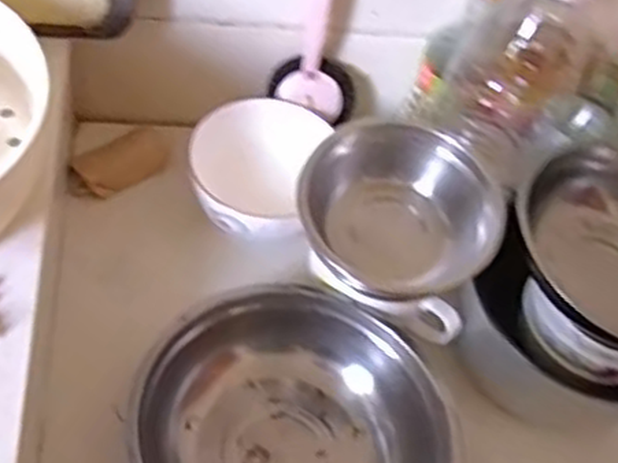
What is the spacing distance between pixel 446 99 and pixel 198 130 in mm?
233

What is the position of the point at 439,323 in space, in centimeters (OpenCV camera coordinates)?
(10.9, 8.2, 73.8)

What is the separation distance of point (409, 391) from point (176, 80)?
502 millimetres

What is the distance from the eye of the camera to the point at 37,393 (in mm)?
682

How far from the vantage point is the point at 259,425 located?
0.713m

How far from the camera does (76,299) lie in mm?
765

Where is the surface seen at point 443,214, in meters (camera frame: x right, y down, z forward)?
(0.110, -0.014, 0.724)

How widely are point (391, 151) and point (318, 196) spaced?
0.244ft

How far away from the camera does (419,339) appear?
2.503 feet

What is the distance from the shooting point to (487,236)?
2.254ft

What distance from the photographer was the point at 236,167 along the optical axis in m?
0.805

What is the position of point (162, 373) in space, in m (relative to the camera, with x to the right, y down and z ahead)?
(-0.127, 0.120, 0.672)

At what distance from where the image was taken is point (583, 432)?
768 millimetres

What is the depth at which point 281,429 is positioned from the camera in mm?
715

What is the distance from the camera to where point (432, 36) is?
815 mm
